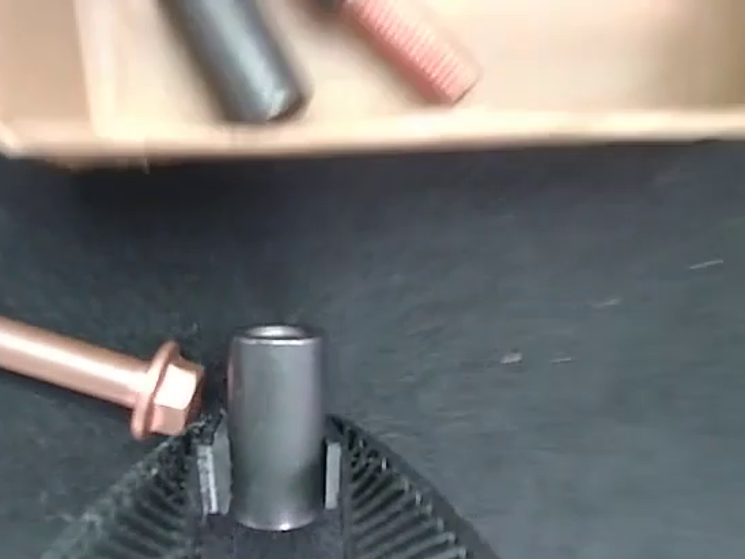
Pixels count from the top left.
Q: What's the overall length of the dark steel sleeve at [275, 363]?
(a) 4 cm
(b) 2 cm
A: (a)
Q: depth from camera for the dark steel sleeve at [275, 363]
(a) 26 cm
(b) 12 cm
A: (b)
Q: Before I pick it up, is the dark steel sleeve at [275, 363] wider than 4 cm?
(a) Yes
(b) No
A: (b)
